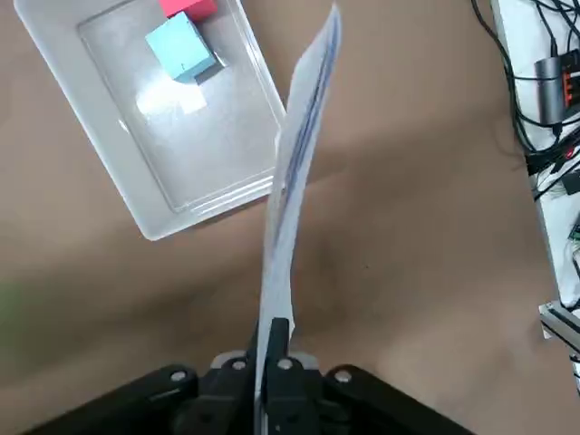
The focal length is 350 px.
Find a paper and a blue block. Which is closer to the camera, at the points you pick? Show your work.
Paper: at (299, 135), depth ≈ 12.0 cm
Blue block: at (176, 43), depth ≈ 44.3 cm
Compare the depths: 12.0 < 44.3
Answer: paper
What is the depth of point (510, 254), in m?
0.608
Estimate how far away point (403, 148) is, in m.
0.551
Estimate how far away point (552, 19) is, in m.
0.507
